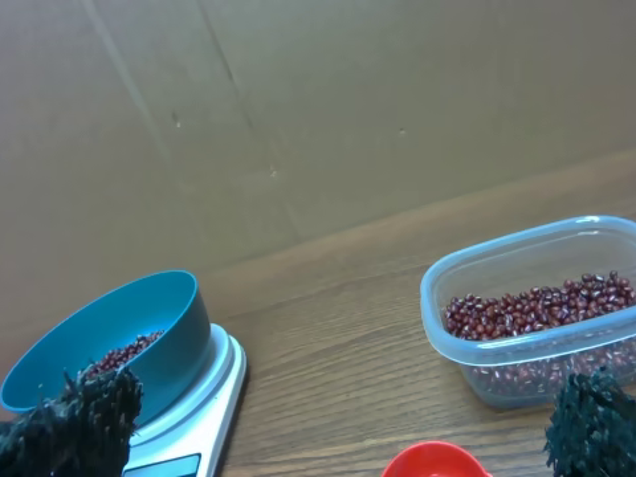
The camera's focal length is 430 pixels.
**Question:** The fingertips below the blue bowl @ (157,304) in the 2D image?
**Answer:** Yes.

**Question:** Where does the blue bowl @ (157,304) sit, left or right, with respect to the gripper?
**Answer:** I'm going with left.

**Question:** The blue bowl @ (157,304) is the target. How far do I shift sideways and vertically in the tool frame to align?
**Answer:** Shift 20.3 centimetres left and 17.6 centimetres down.

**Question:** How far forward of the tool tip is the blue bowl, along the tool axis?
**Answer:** The blue bowl is 30.0 centimetres ahead.

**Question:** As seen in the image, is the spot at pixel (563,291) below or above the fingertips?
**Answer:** The spot at pixel (563,291) appears above the fingertips in the image.

